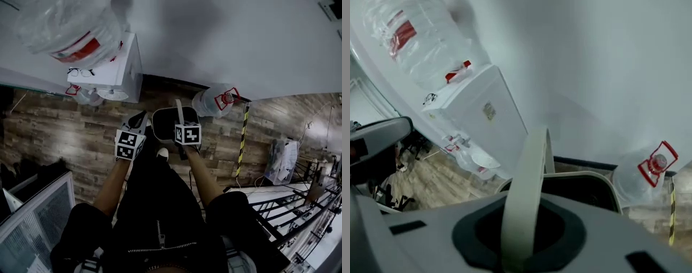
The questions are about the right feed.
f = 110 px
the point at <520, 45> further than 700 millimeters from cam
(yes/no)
No
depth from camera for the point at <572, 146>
63.0 centimeters
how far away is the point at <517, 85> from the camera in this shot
43.1 centimeters
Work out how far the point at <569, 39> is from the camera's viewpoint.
22.6 centimeters
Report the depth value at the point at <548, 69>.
32.8 centimeters
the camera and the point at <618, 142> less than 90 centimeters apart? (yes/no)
Yes
